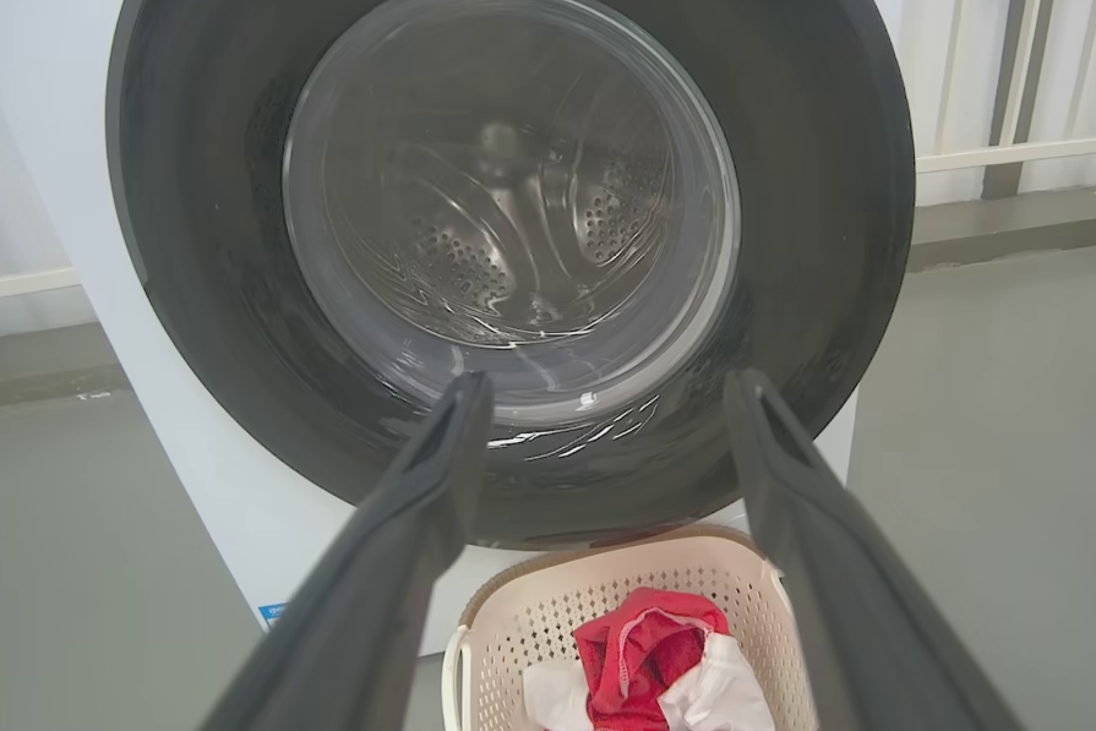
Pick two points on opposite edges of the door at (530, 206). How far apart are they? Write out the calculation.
Physical size ~ 49.1 cm
Opposite edges: (115, 206), (912, 206)
Size in pixels = 912 - 115 = 797 px
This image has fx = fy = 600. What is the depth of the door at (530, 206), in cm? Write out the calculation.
Distance = focal length * physical size / size in pixels = 600 * 49.1 / 797 = 37.0 cm
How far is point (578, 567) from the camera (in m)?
0.598
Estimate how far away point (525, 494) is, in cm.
49.9
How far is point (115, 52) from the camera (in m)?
0.339
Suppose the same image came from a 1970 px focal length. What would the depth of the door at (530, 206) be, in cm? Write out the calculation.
Distance = focal length * physical size / size in pixels = 1970 * 49.1 / 797 = 121.4 cm
